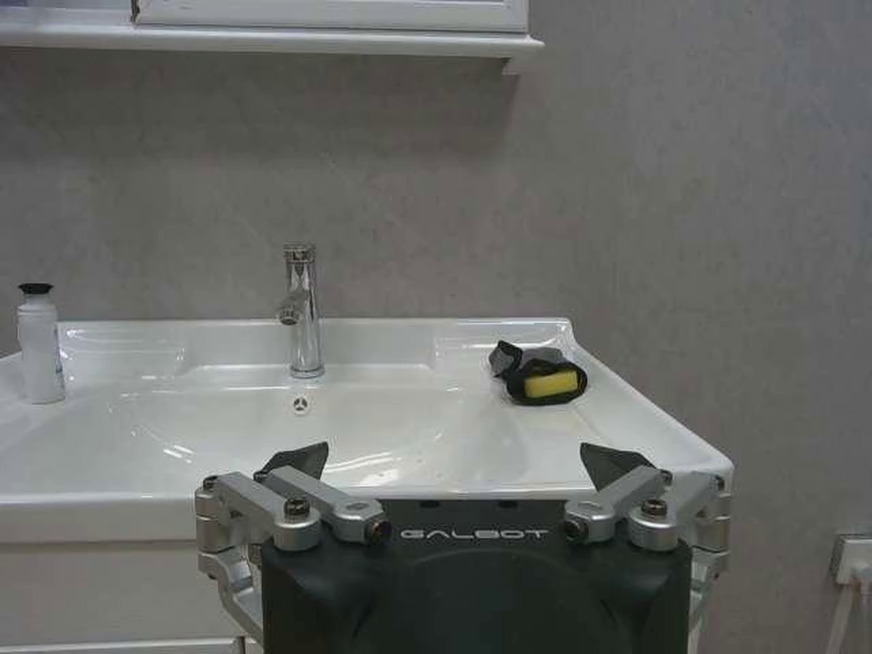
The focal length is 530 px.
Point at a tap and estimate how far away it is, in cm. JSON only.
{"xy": [297, 309], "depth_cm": 67.8}
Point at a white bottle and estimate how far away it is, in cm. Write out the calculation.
Location: (37, 314)
Endpoints: (33, 284), (46, 402)
Span in the image = sqrt((46 - 33)^2 + (402 - 284)^2) = 119 px
Physical span: about 14.6 cm
Distance = focal length * physical span / span in the image = 530 * 14.6 / 119 = 65.0 cm
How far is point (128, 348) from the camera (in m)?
0.785
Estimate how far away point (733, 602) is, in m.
0.992
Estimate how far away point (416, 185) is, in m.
0.798
